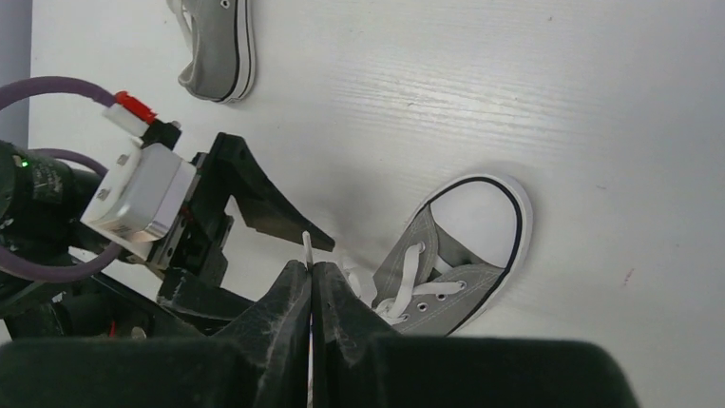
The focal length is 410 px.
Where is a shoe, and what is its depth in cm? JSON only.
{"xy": [451, 262], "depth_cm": 30.6}
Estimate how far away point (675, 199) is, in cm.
27.2
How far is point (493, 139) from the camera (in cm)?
32.3
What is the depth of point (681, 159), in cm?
26.8
